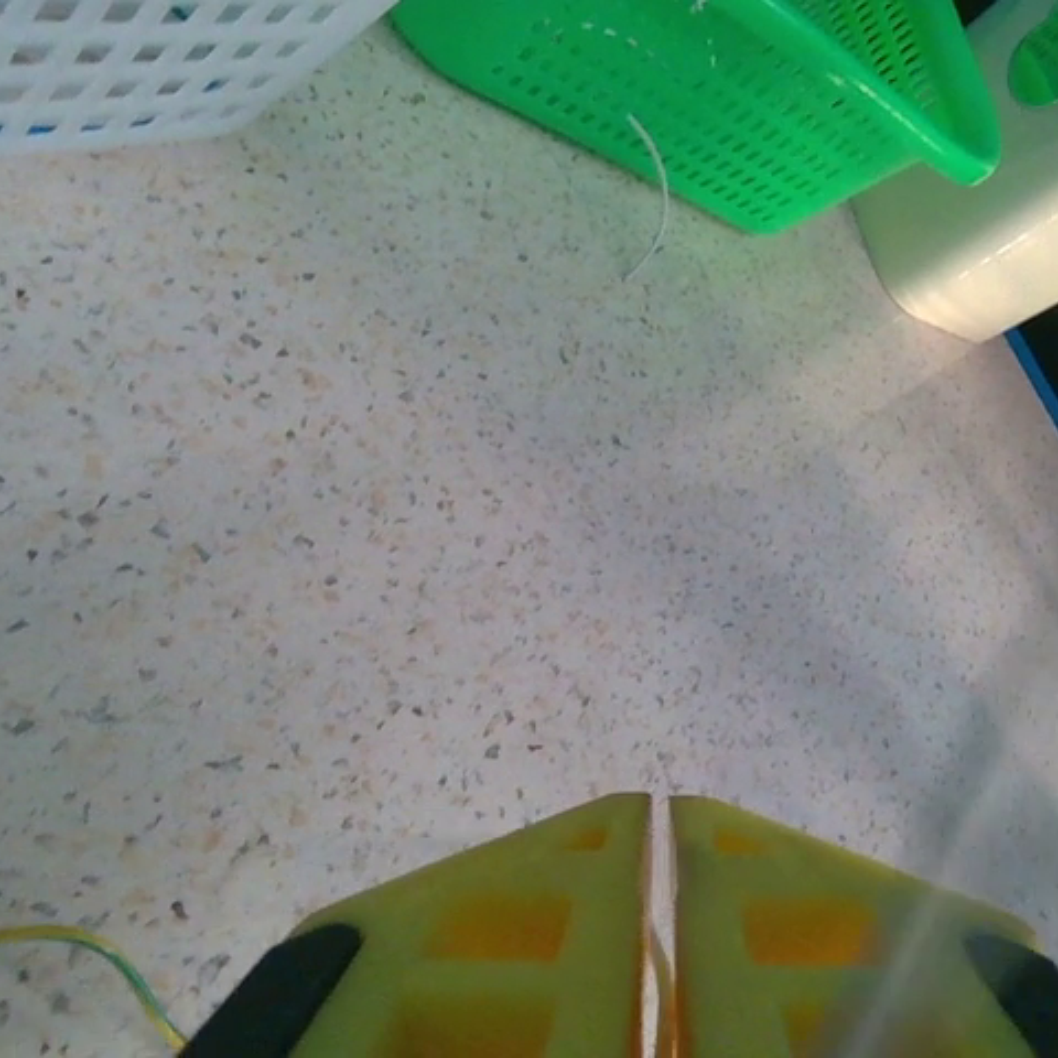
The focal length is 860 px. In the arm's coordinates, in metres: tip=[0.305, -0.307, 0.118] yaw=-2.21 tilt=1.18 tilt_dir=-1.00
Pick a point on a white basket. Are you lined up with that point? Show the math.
White basket: at (42, 76)
Where the gripper would land, going straight down: (298, 934)
Offset right in the image ~ -0.092 m
Offset up in the image ~ 0.124 m
Image right, in the arm's axes = (cos(yaw), sin(yaw)) = (cos(-2.21), sin(-2.21)) = (-0.597, -0.803)
Image up, in the arm's axes = (-sin(yaw), cos(yaw)) = (0.803, -0.597)
Move = offset right * image right + offset up * image up = -0.092 * (-0.597, -0.803) + 0.124 * (0.803, -0.597) = (0.154, 0.000) m
Target = tip + move = (0.305, -0.307) + (0.154, 0.000) = (0.459, -0.307) m
Length of the move = sqrt(0.154**2 + 0.000**2) = 0.154 m
Lined up (within 0.02 m)? 0.154 >= 0.02, so no
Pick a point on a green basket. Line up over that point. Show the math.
Green basket: at (776, 109)
Where the gripper would land, going straight down: (298, 934)
Offset right in the image ~ 0.073 m
Offset up in the image ~ 0.252 m
Image right, in the arm's axes = (cos(yaw), sin(yaw)) = (cos(-2.21), sin(-2.21)) = (-0.597, -0.803)
Image up, in the arm's axes = (-sin(yaw), cos(yaw)) = (0.803, -0.597)
Move = offset right * image right + offset up * image up = 0.073 * (-0.597, -0.803) + 0.252 * (0.803, -0.597) = (0.159, -0.209) m
Target = tip + move = (0.305, -0.307) + (0.159, -0.209) = (0.464, -0.516) m
Length of the move = sqrt(0.159**2 + (-0.209)**2) = 0.263 m
Lined up before moving (within 0.02 m)? 0.263 >= 0.02, so no
